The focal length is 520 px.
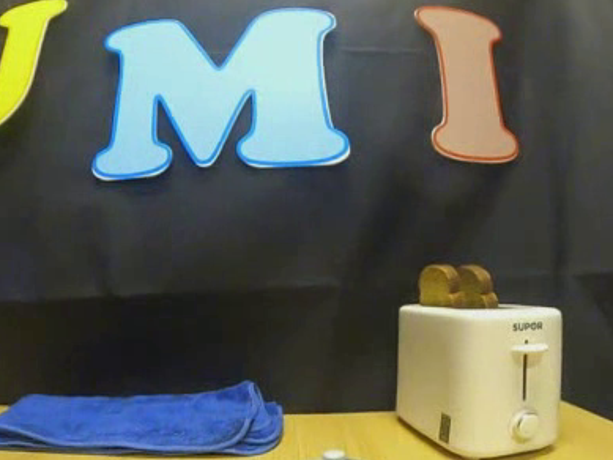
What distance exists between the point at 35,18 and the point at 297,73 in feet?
1.470

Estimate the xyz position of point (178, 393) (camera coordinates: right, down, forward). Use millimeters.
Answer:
(-169, 242, 618)

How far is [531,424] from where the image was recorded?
40.8cm

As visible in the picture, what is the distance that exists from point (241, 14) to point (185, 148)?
0.908 feet

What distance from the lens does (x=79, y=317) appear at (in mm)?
608

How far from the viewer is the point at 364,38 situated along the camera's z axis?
0.728m

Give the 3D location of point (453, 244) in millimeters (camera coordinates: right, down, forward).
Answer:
(205, 19, 686)

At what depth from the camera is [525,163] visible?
727 mm

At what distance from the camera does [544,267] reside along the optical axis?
0.698 metres

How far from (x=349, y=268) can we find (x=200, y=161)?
9.89 inches

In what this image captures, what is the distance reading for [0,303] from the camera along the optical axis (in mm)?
595

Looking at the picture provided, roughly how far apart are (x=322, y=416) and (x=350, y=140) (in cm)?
42.2

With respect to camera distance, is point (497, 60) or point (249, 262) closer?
point (249, 262)

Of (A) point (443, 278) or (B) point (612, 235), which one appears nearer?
(A) point (443, 278)

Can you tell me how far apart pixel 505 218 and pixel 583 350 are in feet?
0.850

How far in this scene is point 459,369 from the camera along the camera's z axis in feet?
1.455

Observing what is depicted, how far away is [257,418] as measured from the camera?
1.723 feet

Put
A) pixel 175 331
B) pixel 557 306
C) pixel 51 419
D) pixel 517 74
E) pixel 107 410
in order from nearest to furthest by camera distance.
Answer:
pixel 51 419, pixel 107 410, pixel 175 331, pixel 557 306, pixel 517 74

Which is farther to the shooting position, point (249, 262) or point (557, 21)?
point (557, 21)

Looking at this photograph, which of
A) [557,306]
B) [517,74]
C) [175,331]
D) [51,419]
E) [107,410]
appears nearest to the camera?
[51,419]

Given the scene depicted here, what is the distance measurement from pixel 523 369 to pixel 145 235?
1.579 feet

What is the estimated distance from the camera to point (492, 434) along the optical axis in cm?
41.3

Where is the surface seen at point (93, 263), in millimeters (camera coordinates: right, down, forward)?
(-278, 43, 618)
